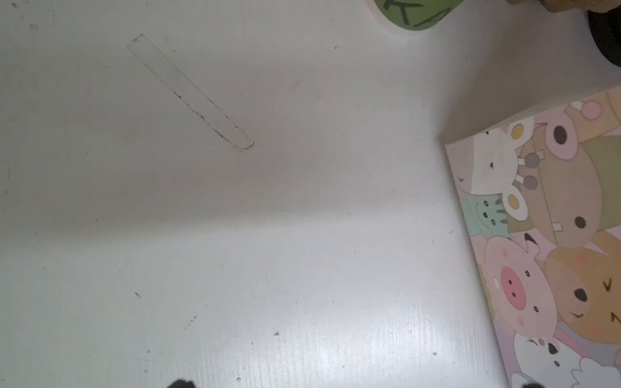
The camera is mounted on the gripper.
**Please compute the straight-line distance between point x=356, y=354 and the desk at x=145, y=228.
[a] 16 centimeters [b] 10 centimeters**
a

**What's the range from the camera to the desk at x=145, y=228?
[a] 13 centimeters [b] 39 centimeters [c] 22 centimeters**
c

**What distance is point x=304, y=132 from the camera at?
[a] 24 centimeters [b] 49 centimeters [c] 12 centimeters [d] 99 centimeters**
a

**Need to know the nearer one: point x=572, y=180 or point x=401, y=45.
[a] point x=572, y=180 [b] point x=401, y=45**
a

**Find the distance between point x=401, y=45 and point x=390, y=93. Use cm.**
4 centimeters

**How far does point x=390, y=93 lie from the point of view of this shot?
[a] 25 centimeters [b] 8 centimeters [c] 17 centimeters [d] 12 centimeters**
a

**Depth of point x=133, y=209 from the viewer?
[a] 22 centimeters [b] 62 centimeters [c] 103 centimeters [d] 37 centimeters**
a

